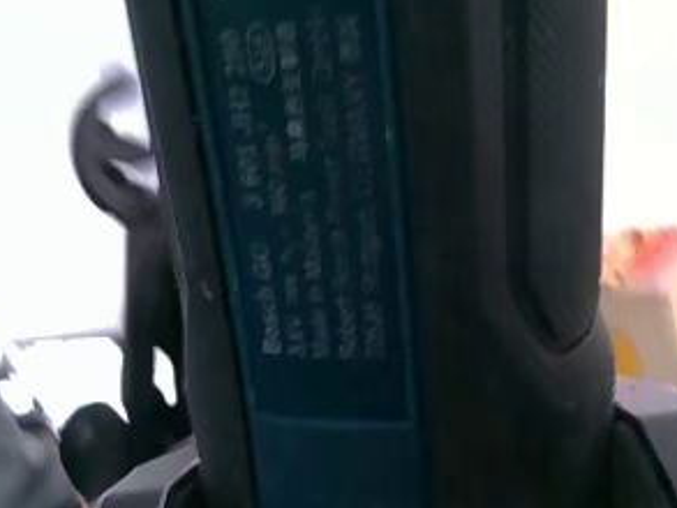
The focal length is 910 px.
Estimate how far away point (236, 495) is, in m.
0.08
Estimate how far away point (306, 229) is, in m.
0.06
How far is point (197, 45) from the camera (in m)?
0.06
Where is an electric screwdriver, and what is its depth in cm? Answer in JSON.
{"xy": [368, 21], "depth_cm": 5.8}
